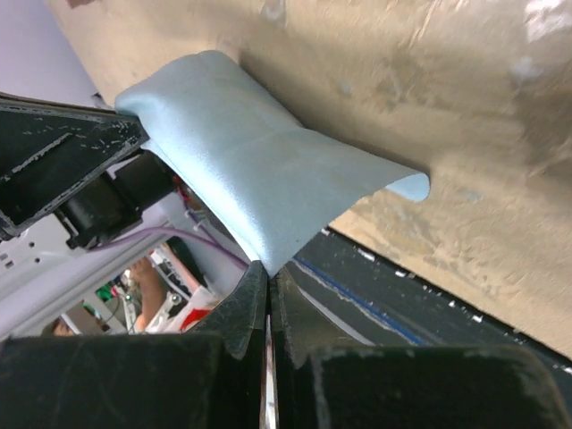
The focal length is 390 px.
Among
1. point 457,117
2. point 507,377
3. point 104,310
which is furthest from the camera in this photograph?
point 104,310

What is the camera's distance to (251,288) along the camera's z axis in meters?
0.108

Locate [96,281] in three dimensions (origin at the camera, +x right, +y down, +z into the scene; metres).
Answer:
(-0.392, 0.140, 0.785)

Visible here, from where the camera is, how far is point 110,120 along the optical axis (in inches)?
7.68

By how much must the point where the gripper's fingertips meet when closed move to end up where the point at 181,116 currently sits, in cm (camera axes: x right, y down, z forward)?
(-4.1, -7.3, 3.0)

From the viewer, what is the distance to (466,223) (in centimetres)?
16.6

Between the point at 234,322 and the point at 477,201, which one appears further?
the point at 477,201

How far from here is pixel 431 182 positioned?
0.168 metres

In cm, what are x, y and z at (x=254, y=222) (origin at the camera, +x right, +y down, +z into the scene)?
(-1.1, 0.3, 13.5)

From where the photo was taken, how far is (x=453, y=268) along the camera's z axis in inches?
7.55

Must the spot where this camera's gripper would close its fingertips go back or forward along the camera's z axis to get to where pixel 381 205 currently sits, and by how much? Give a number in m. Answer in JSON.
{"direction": "forward", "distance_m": 0.059}

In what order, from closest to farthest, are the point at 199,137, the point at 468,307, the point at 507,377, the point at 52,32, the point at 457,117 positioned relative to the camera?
1. the point at 507,377
2. the point at 457,117
3. the point at 199,137
4. the point at 468,307
5. the point at 52,32

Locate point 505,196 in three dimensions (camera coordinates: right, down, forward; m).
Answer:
(0.079, -0.007, 0.142)

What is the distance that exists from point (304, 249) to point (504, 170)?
20.5 centimetres

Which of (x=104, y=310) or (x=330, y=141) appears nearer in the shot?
(x=330, y=141)

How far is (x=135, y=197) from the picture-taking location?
0.474 meters

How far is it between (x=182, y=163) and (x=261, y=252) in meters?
0.069

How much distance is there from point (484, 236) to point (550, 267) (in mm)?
25

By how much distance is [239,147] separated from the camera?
0.160m

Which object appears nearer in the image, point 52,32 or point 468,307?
point 468,307

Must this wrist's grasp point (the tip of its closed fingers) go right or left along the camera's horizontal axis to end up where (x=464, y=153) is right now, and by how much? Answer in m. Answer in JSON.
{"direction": "right", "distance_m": 0.073}

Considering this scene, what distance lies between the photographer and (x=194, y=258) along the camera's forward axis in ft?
2.887

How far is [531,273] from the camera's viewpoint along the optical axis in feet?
0.510

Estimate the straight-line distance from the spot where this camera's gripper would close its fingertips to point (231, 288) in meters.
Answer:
0.609

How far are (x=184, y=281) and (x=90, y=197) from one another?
0.515 meters

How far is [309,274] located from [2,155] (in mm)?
234

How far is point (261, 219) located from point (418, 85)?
0.075 meters
